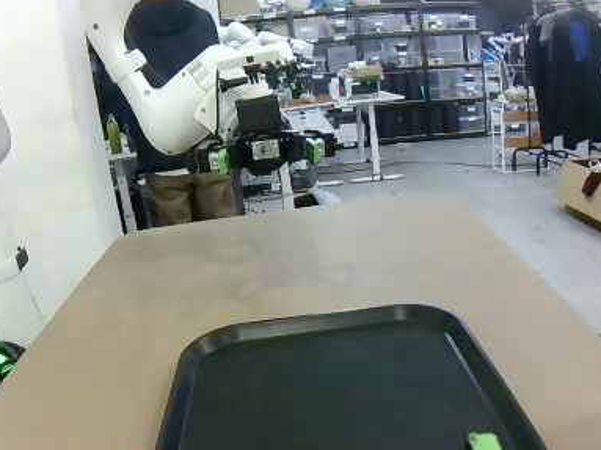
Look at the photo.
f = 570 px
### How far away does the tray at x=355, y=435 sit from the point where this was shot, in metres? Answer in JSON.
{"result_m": 0.37}

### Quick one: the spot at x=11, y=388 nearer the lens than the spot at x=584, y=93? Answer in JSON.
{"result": true}

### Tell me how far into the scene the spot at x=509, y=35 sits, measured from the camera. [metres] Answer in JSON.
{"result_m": 5.73}

